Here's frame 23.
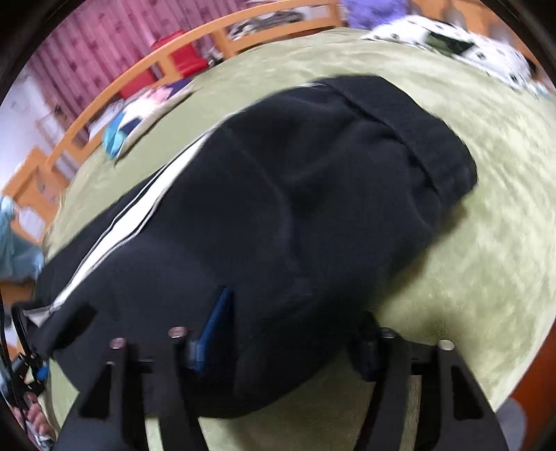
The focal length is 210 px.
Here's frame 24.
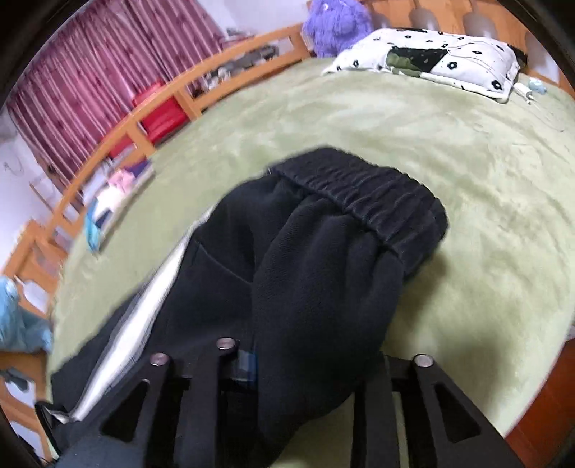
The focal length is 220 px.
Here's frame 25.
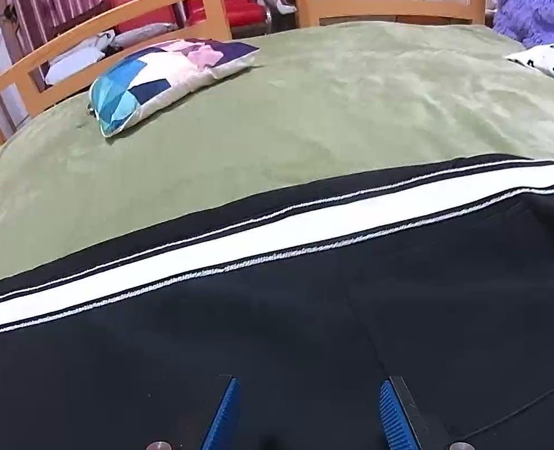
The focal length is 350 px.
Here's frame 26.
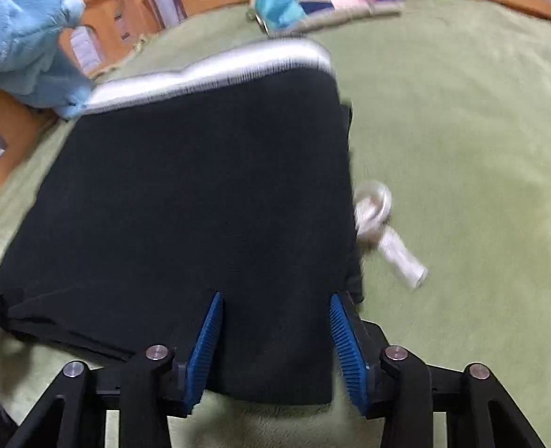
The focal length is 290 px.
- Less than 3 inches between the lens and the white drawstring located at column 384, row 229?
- No.
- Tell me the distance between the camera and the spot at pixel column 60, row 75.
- 20.7 inches.
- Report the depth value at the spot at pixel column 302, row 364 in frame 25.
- 7.3 inches.
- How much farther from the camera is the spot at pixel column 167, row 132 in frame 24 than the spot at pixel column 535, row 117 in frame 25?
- 37.5 inches.
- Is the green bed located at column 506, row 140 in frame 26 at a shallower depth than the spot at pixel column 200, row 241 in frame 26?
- No.
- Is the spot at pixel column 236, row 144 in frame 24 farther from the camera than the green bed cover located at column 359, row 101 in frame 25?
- No.
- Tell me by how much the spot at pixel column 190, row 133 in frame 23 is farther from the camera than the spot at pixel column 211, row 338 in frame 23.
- 9.8 inches.
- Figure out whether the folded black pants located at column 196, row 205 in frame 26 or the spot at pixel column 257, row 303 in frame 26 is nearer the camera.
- The spot at pixel column 257, row 303 in frame 26.
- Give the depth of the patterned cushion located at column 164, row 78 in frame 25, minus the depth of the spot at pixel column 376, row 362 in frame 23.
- 21.2 inches.
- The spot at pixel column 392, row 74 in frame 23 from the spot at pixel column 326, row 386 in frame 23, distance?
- 17.1 inches.
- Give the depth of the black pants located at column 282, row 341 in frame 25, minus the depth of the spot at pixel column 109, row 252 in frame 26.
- 1.3 inches.
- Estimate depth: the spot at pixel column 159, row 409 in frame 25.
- 7.1 inches.
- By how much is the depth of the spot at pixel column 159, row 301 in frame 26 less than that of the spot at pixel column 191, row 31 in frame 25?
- 30.4 inches.
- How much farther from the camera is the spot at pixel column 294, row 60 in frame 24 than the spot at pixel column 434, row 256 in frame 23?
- 29.5 inches.
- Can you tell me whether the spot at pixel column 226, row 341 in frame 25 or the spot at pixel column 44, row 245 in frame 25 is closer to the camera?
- The spot at pixel column 226, row 341 in frame 25.
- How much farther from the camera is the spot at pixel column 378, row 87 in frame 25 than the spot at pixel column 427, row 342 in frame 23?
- 18.2 inches.
